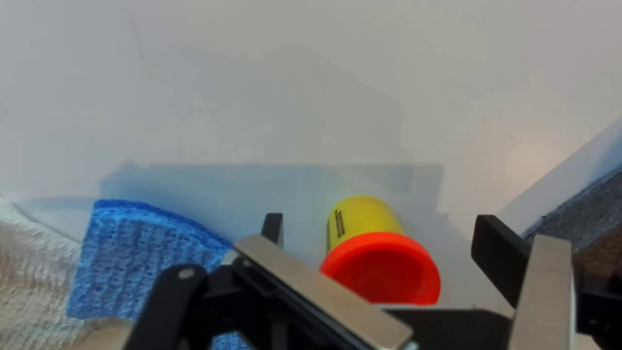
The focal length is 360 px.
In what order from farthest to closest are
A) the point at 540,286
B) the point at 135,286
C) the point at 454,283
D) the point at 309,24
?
the point at 454,283 → the point at 135,286 → the point at 309,24 → the point at 540,286

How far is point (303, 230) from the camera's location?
195 millimetres

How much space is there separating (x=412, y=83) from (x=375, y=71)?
0.061 feet

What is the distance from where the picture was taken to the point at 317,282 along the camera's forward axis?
3.61 inches

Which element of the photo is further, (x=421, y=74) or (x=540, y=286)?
(x=421, y=74)

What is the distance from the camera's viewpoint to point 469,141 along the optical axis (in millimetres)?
177

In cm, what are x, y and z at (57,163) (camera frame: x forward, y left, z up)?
(17.9, 12.8, 0.7)

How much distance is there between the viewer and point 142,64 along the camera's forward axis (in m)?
0.161

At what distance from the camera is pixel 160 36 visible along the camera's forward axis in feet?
0.513

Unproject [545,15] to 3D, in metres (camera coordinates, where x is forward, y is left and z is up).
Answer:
(0.155, -0.101, 0.070)

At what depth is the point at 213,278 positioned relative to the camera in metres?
0.109

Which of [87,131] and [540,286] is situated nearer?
[540,286]

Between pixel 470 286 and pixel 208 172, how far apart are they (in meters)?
0.165

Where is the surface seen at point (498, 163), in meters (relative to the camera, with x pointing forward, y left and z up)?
(0.182, -0.095, 0.007)

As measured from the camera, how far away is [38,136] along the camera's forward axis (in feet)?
0.570

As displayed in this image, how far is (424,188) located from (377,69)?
2.64 inches

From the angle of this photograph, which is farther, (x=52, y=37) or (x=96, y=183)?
(x=96, y=183)

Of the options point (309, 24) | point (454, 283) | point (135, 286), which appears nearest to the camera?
point (309, 24)

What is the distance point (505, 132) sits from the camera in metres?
0.176

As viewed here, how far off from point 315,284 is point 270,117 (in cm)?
10.0

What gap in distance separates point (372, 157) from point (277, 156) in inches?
1.88

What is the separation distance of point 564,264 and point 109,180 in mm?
197

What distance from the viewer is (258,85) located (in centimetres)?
16.5
